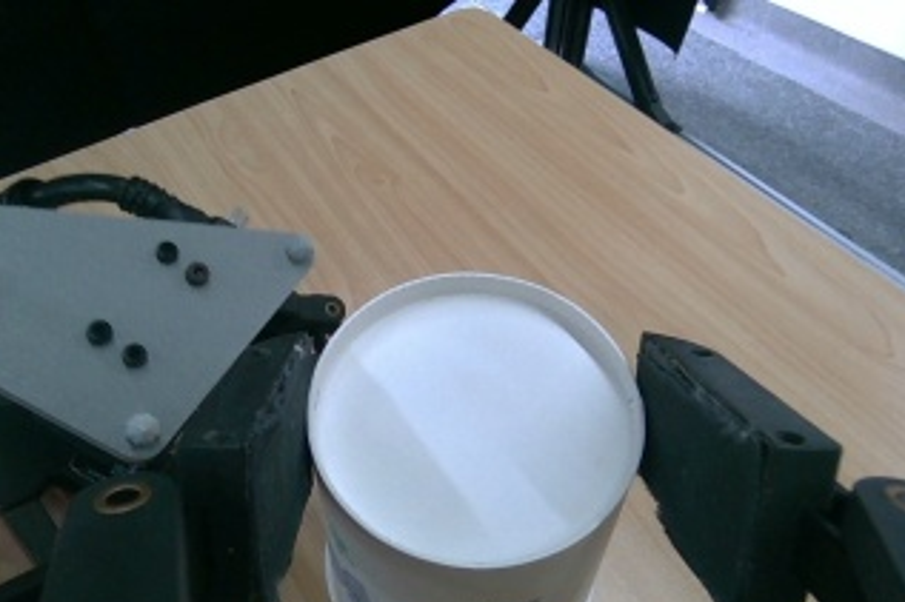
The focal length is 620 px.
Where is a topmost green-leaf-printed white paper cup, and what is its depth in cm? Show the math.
Location: (472, 429)
Endpoints: (321, 477), (635, 477)
Apparent size = 635 - 321 = 314 px
Real size ≈ 4.2 cm
Depth = focal length * real size / apparent size = 620 * 4.2 / 314 = 8.3 cm
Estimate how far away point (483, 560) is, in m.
0.076
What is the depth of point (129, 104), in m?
1.222
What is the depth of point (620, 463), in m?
0.084
